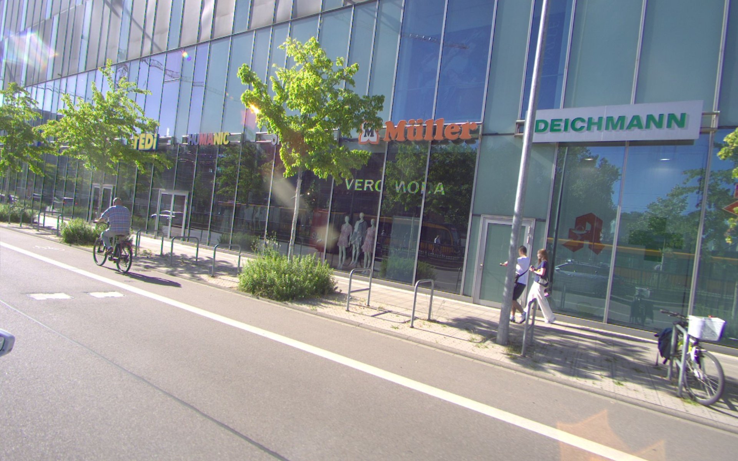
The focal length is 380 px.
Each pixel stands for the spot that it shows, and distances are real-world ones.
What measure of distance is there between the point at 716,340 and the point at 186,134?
1948cm

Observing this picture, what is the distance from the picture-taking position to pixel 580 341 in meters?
7.56

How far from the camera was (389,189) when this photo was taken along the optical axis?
596 inches

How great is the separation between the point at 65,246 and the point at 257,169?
9.42 m

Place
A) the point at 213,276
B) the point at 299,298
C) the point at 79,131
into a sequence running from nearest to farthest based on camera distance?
1. the point at 299,298
2. the point at 213,276
3. the point at 79,131

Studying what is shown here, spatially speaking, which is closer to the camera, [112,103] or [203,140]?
[112,103]

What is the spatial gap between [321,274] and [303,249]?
56.9ft

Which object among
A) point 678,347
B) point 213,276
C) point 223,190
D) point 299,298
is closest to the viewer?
point 678,347

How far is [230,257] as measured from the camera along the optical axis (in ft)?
48.9

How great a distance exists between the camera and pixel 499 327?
7.94 m

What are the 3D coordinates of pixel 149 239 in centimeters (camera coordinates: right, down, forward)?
(-1056, -3, 1813)

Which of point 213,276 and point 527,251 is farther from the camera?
point 213,276

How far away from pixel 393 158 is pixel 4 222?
807 inches

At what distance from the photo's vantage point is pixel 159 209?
61.6 ft

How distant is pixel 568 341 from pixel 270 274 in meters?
6.50

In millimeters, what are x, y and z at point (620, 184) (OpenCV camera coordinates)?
(5886, -1270, 8926)

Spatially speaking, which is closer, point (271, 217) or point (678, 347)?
point (678, 347)

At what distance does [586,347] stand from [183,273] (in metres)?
9.84

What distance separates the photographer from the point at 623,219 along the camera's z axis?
29.2 ft

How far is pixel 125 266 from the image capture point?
9.81m

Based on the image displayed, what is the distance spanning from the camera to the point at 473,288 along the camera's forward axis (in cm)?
1056

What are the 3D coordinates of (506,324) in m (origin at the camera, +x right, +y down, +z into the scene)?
(2.40, 1.42, 6.70)

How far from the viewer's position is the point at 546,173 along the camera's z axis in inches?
385
